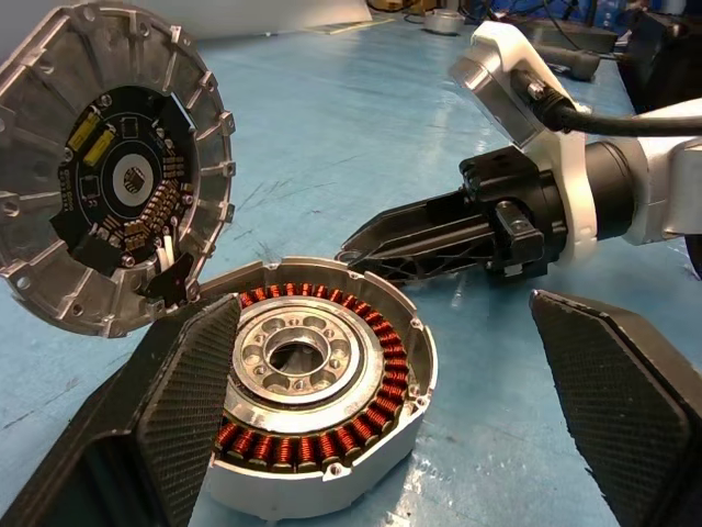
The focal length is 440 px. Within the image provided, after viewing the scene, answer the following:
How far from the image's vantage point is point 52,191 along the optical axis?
0.331 ft

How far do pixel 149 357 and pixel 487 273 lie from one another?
0.662 ft

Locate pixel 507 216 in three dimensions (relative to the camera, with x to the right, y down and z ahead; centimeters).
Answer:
(6.7, -2.2, 18.4)

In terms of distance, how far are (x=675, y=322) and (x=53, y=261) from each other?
267 millimetres

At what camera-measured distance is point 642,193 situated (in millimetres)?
194

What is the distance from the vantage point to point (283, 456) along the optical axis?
0.393 ft

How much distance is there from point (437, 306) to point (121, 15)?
0.556ft

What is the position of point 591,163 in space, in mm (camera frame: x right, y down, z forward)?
(112, -49, 198)

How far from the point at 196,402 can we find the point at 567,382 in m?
0.073

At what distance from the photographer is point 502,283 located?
0.766ft

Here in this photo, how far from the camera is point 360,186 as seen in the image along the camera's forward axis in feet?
1.046

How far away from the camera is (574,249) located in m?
0.191

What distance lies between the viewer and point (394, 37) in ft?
2.795

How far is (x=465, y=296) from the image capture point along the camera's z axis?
0.222 meters

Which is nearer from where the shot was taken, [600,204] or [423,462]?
[423,462]

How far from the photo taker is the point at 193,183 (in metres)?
0.153

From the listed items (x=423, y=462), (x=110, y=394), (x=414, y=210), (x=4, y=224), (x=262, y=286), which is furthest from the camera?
(x=414, y=210)

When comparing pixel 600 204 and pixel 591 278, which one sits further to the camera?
pixel 591 278

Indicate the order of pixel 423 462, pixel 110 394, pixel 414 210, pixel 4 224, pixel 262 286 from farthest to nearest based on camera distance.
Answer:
1. pixel 414 210
2. pixel 262 286
3. pixel 423 462
4. pixel 4 224
5. pixel 110 394

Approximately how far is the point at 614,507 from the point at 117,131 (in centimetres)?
14.4

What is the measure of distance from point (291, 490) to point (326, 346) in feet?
0.166

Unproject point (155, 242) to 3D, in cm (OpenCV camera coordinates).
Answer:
(-6.5, -0.8, 14.2)

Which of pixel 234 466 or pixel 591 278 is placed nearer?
pixel 234 466
